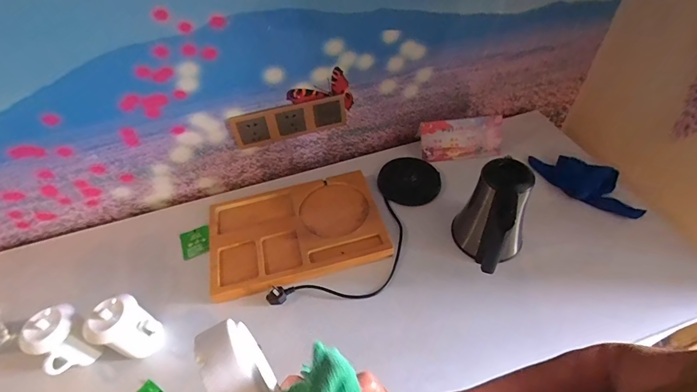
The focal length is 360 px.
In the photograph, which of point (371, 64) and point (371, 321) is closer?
point (371, 321)

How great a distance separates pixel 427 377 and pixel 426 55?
0.564 meters

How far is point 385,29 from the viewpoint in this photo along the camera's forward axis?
2.098 ft

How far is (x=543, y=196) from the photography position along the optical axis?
71.5cm

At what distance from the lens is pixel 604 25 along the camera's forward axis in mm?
638

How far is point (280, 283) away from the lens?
64.3 cm

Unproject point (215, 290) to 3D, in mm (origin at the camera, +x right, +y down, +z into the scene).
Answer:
(-236, 168, 636)

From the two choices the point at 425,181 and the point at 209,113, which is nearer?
the point at 209,113

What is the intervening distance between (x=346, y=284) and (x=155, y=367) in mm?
335

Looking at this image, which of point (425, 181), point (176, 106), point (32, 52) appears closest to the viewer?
point (32, 52)

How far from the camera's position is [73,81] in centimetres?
56.5

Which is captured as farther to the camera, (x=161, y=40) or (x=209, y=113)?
(x=209, y=113)

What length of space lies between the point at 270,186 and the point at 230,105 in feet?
0.626

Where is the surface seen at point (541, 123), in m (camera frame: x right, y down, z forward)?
(0.428, -0.160, 0.799)

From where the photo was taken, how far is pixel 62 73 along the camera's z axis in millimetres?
551

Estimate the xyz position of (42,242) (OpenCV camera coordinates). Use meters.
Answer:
(-0.619, 0.094, 0.727)

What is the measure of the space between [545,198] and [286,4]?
59.8 cm

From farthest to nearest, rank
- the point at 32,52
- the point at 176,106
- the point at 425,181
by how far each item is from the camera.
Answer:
1. the point at 425,181
2. the point at 176,106
3. the point at 32,52

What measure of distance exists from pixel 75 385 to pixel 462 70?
0.865 meters

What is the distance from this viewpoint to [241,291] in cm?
63.5

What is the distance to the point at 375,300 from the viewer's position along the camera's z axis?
617mm

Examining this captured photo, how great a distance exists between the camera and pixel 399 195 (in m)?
0.750

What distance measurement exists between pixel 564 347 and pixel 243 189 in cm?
65.9
